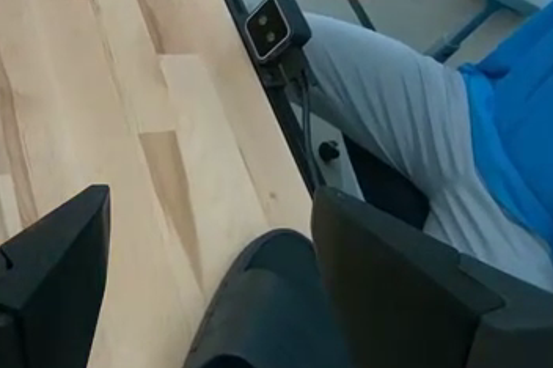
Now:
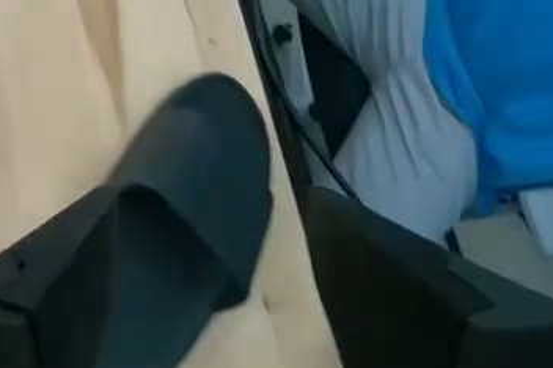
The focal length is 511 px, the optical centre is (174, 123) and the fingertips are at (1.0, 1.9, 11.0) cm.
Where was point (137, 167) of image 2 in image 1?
[221, 337]
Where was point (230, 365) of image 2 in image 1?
out of view
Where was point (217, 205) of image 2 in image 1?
out of view
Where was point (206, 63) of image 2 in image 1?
[270, 219]
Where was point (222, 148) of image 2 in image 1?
[297, 309]
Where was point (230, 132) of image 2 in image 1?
[302, 292]
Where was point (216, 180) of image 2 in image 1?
[296, 342]
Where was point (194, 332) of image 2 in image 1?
out of view
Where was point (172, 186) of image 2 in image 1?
[256, 353]
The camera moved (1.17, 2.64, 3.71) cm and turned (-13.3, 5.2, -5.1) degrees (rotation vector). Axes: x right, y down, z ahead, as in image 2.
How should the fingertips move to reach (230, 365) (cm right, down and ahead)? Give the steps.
Match in image 1: out of view, so can't triangulate
Estimated depth ≈ 31.1 cm
Right of the camera = (x − centre x) × depth / focal length = (230 − 174) × 31.1 / 511 = 3.4 cm
Down from the camera = (y − centre y) × depth / focal length = (365 − 123) × 31.1 / 511 = 14.7 cm
From the fingertips = (right, down, depth) − fingertips = (3.4, 14.7, 31.1) − (1.0, 1.9, 11.0) = (2.4, 12.8, 20.1) cm
If I closed now, would that point be between the fingertips? no
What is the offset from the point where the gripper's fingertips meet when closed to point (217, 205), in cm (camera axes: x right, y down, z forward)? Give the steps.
Match in image 1: out of view, so can't triangulate
Estimated depth ≈ 27.9 cm
Right of the camera = (x − centre x) × depth / focal length = (217 − 174) × 27.9 / 511 = 2.3 cm
Down from the camera = (y − centre y) × depth / focal length = (205 − 123) × 27.9 / 511 = 4.5 cm
From the fingertips = (right, down, depth) − fingertips = (2.3, 4.5, 27.9) − (1.0, 1.9, 11.0) = (1.3, 2.6, 16.9) cm
If I closed now, would that point be between the fingertips? no
